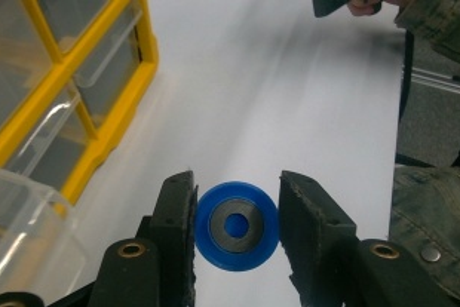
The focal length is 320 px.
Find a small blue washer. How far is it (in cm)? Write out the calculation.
Position in the image: (236, 232)
Edges: (236, 181), (236, 270)
Span in pixels = 270 - 181 = 89 px
Physical span ~ 2.4 cm
Depth = focal length * physical span / span in pixels = 320 * 2.4 / 89 = 8.6 cm
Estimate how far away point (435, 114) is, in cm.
123.8
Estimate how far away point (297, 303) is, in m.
0.275
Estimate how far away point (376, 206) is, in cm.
32.1
